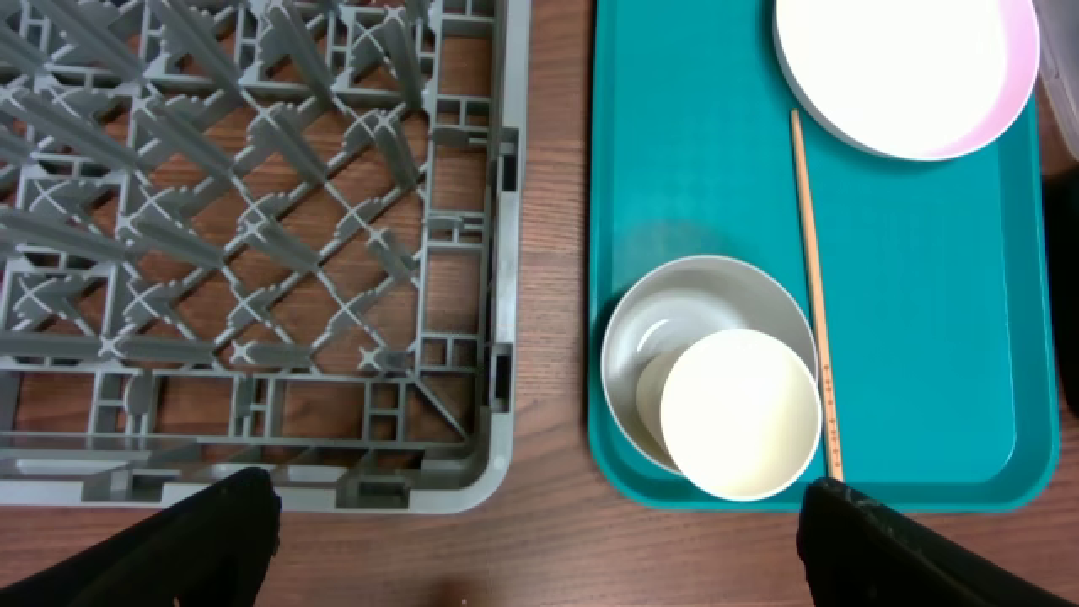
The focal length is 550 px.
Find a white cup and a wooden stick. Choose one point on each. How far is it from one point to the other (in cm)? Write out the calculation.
White cup: pixel (729, 398), depth ≈ 24.8 cm
Wooden stick: pixel (796, 118), depth ≈ 35.9 cm
Difference in the image plane ≈ 18.5 cm
Depth difference = 35.9 − 24.8 = 11.1 cm
Distance = √(difference in the image plane² + depth difference²) = √(18.5² + 11.1²) = 21.6 cm
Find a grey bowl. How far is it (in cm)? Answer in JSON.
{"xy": [705, 294], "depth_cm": 32.4}
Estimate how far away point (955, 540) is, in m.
0.35
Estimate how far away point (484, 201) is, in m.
0.32
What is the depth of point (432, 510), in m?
0.22
